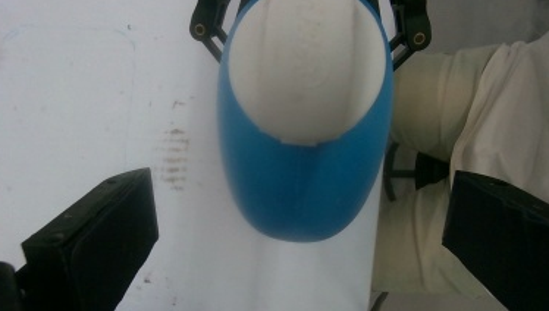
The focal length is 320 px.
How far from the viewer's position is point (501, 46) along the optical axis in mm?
459

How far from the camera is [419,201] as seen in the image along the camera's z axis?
51.3 cm

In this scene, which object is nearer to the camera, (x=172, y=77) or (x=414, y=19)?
(x=414, y=19)

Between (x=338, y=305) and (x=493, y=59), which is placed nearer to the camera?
(x=338, y=305)

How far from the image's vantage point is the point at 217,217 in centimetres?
37.1

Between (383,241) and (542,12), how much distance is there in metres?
0.912

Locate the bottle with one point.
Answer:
[301, 189]

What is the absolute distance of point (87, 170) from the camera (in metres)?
0.384

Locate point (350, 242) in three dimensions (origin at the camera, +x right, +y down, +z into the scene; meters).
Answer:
(0.085, 0.099, 0.360)

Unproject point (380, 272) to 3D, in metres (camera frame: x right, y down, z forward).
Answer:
(0.164, 0.180, 0.490)

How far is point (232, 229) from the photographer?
0.369m

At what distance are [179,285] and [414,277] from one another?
1.109 feet

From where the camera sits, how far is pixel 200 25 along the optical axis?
0.152 metres

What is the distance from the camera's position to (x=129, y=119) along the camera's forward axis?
0.382 metres

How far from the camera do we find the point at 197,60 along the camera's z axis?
0.378m

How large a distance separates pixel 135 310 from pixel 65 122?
0.247 metres

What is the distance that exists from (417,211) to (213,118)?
34.7 cm

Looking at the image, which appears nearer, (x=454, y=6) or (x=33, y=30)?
(x=33, y=30)
